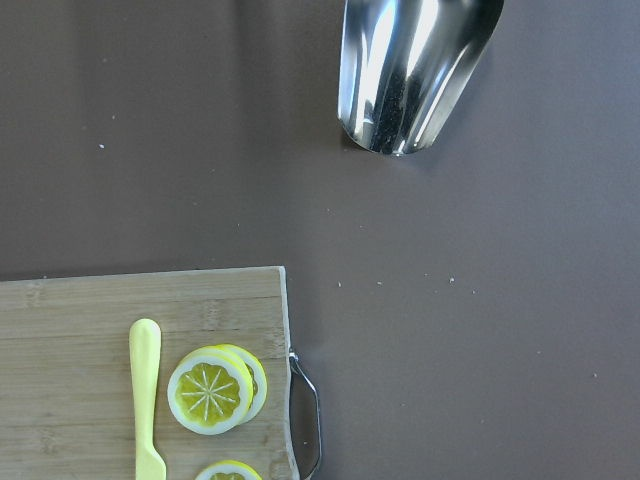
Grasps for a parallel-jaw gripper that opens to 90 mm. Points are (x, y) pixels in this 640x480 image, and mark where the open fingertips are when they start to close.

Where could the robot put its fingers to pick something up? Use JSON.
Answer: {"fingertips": [[206, 337], [227, 435]]}

